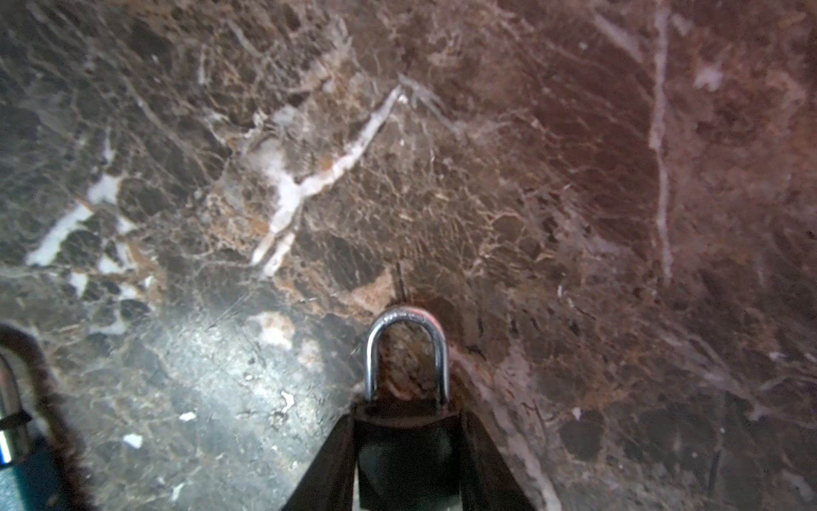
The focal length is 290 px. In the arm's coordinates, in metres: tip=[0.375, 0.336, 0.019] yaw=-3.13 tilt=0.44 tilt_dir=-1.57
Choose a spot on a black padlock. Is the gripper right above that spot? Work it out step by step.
Black padlock: pixel (424, 455)
Spot straight below the gripper: (402, 428)
Error right in the picture ≈ 0.007 m
Error up in the picture ≈ 0.000 m
Picture right, in the arm's axes = (cos(yaw), sin(yaw)) = (cos(-3.13), sin(-3.13)) = (-1.000, -0.012)
Picture up, in the arm's axes = (-sin(yaw), cos(yaw)) = (0.012, -1.000)
Move = error right · picture right + error up · picture up = 0.007 · (-1.000, -0.012) + 0.000 · (0.012, -1.000) = (-0.007, 0.000) m
New position = tip + move = (0.375, 0.336) + (-0.007, 0.000) = (0.368, 0.336) m
Distance to move = √((-0.007)² + 0.000²) = 0.007 m
Lined up (within 0.02 m)? 0.007 < 0.02, so yes
